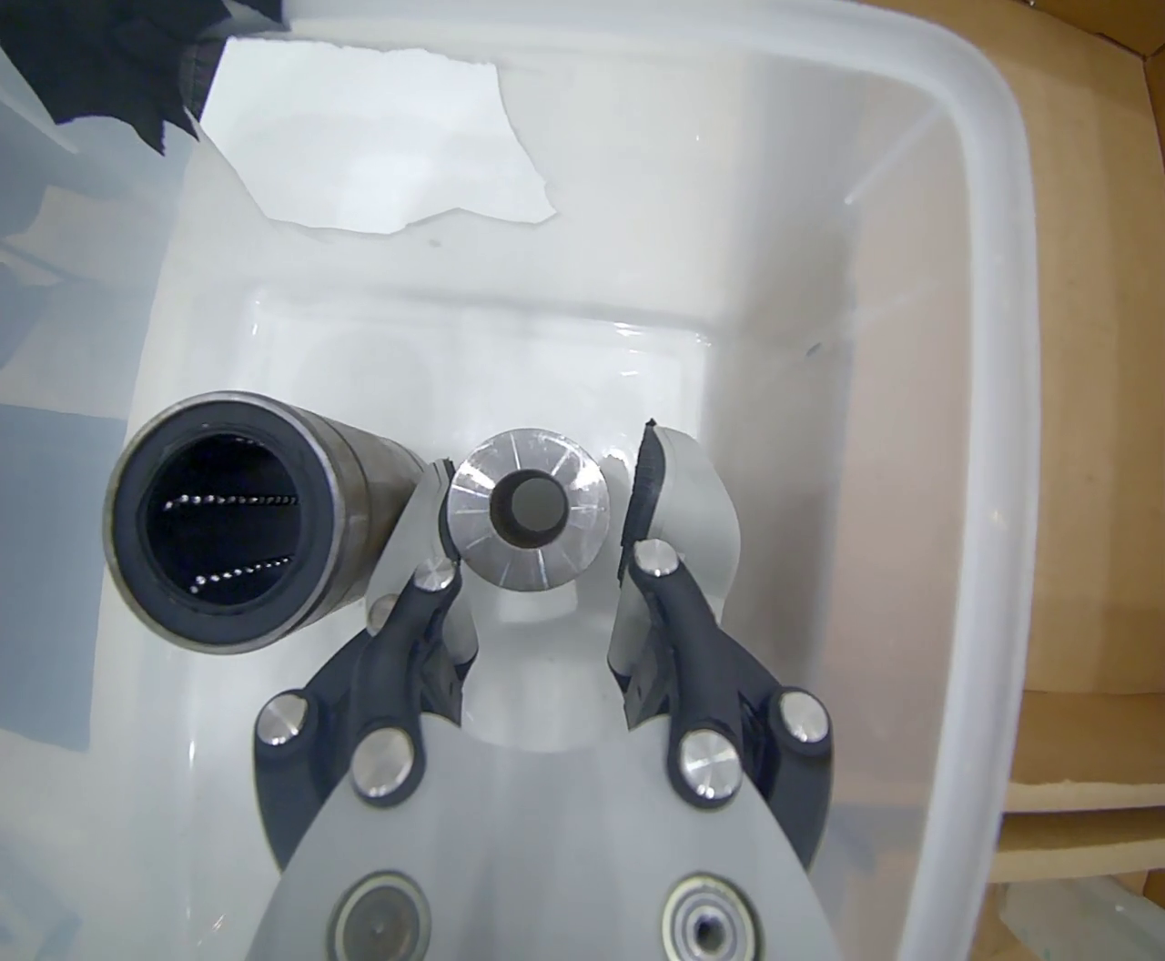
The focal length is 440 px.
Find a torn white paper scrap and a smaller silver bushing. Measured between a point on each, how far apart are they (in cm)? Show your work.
Torn white paper scrap: pixel (349, 138), depth ≈ 8.8 cm
Smaller silver bushing: pixel (528, 499), depth ≈ 10.0 cm
Difference across the image ≈ 8.5 cm
Depth difference = 10.0 - 8.8 = 1.2 cm
Distance = √(difference across the image² + depth difference²) = √(8.5² + 1.2²) = 8.6 cm
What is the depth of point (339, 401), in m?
0.15
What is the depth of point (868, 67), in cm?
6.1
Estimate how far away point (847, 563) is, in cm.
8.1
